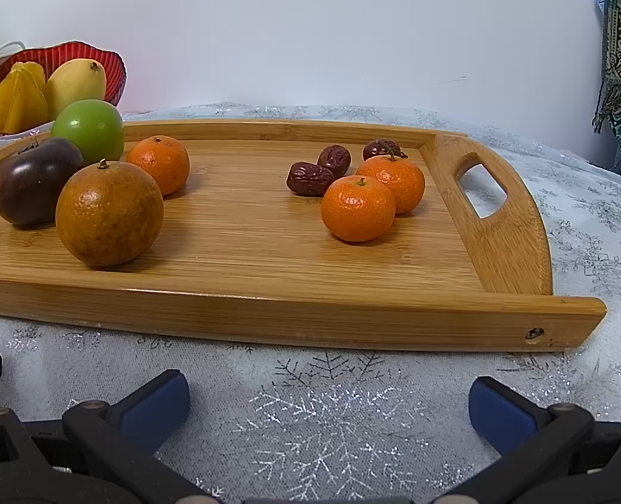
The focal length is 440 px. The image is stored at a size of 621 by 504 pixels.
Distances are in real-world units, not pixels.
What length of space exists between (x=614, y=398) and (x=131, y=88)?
749 millimetres

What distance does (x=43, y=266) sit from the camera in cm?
20.2

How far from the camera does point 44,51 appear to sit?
0.510 metres

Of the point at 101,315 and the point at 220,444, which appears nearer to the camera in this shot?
the point at 220,444

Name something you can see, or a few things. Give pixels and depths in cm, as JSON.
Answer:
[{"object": "small mandarin", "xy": [159, 163], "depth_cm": 25.8}, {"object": "green round fruit", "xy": [88, 129], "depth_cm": 27.8}, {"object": "dark purple fruit", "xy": [33, 189], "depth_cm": 21.8}, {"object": "brownish orange", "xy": [109, 213], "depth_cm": 17.8}]

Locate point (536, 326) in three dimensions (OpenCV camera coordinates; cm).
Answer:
(8.8, 2.9, 15.6)

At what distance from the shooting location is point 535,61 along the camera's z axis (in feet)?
1.931

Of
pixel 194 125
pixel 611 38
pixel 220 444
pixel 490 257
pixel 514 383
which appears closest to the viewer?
pixel 220 444

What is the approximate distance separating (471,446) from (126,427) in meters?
0.111

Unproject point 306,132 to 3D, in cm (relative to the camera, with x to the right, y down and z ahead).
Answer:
(-0.4, -10.3, 37.4)

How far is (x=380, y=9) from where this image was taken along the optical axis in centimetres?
58.2

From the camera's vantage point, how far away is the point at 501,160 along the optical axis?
10.11 inches

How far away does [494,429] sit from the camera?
0.115m

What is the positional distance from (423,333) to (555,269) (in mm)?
121

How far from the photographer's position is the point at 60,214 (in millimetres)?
186

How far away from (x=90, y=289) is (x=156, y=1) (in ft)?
2.027

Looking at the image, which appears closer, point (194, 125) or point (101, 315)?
point (101, 315)

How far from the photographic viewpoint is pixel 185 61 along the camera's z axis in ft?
2.101
